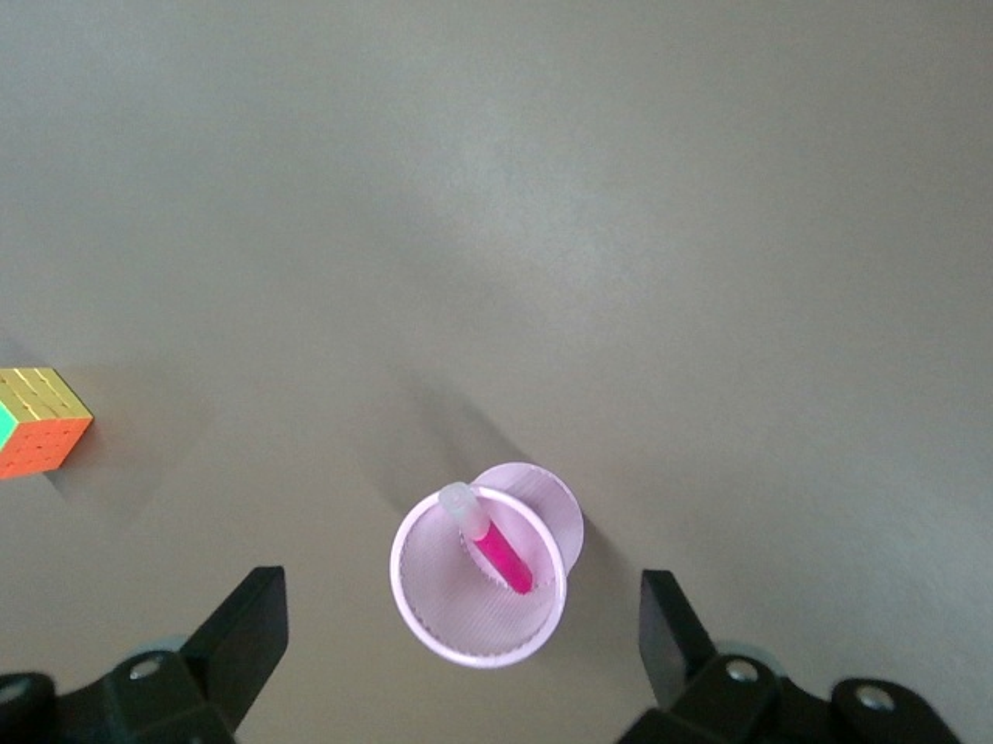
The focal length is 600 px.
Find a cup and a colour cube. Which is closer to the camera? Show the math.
Cup: at (442, 597), depth: about 33.2 cm
Colour cube: at (39, 419), depth: about 43.2 cm
Comparison: 33.2 < 43.2
Closer to the camera: cup
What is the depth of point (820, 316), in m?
0.33
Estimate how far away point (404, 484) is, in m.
0.40
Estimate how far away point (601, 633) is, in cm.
36.3
